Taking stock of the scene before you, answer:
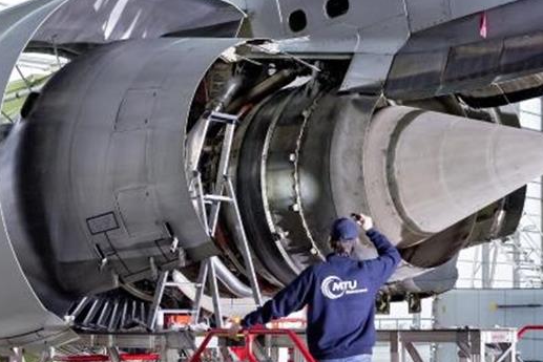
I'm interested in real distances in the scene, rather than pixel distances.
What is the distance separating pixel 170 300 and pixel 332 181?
2.06 meters

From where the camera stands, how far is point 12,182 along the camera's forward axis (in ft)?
22.7

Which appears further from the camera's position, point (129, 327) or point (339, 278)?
point (129, 327)

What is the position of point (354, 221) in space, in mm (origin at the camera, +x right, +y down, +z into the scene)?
(506, 254, 5797)

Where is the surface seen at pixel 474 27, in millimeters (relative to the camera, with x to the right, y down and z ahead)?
(1130, -860, 5397)

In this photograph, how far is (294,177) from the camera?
253 inches

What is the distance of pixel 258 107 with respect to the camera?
6.85 m

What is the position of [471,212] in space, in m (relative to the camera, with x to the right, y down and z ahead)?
(1.29, 0.21, 6.23)

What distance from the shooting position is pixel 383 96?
231 inches

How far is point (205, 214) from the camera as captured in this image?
246 inches

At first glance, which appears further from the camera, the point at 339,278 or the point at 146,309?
the point at 146,309

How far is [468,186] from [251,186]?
147cm

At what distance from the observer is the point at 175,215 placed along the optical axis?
19.7 ft

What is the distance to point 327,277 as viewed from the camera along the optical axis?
569cm

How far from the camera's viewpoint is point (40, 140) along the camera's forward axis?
692 cm

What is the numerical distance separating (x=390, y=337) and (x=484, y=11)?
12.7 feet

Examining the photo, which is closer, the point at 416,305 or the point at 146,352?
the point at 146,352

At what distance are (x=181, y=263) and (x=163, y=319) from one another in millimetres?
909

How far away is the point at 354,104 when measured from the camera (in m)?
6.31

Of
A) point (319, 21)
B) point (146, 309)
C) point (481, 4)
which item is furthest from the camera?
point (146, 309)

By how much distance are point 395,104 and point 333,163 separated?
56 centimetres

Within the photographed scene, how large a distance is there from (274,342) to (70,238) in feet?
5.38

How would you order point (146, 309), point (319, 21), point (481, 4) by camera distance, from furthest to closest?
point (146, 309)
point (319, 21)
point (481, 4)
